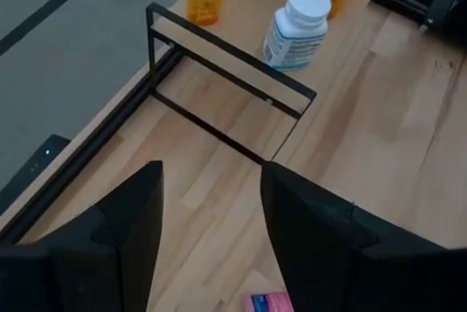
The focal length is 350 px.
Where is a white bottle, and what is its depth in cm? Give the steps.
Location: (298, 29)
Edges: (274, 17), (320, 41)
Size in the image = √((320 - 274)² + (41 - 17)²) = 52 px
Actual size ≈ 5.2 cm
Distance from the camera = focal length × actual size / size in the image = 350 × 5.2 / 52 = 35.0 cm
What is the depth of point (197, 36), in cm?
40.4
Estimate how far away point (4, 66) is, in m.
1.56
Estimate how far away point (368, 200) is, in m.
0.48
